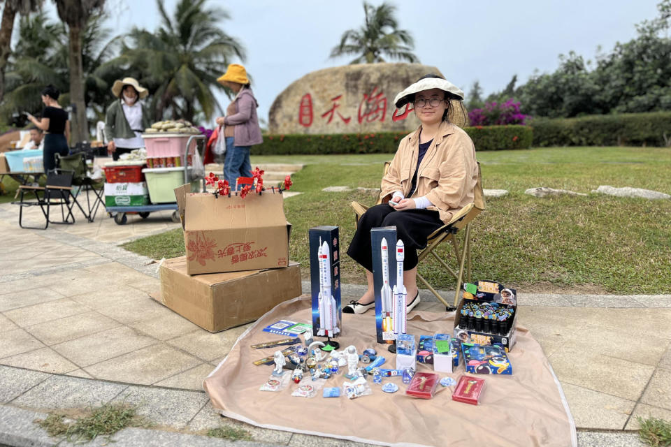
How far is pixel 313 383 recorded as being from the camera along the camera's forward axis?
248 cm

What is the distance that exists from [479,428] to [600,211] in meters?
4.26

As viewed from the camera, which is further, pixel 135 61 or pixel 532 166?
pixel 135 61

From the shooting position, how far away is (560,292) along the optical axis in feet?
12.7

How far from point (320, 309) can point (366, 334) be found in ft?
1.16

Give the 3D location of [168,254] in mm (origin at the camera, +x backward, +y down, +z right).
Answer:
(-5348, 330, -1774)

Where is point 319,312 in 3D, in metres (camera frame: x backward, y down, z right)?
(-2.96, 0.52, -0.09)

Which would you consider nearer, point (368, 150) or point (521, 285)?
point (521, 285)

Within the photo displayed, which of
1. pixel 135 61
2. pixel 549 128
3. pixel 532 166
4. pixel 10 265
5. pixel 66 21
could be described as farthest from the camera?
pixel 135 61

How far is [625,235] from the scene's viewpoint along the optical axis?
4867mm

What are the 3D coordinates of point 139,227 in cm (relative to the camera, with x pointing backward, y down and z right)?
(-722, 6, -281)

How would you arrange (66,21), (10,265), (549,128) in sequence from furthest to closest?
(549,128) > (66,21) > (10,265)

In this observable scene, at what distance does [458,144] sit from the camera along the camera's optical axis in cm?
343

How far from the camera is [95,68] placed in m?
29.7

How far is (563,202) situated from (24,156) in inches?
377

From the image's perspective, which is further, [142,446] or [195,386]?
[195,386]

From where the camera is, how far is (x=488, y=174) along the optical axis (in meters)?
9.18

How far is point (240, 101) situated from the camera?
6559mm

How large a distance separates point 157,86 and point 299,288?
29.1 metres

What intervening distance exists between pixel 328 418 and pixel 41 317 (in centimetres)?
247

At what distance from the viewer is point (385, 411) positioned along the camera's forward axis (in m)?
2.20

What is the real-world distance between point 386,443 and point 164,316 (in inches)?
83.1

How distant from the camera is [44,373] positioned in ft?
8.78
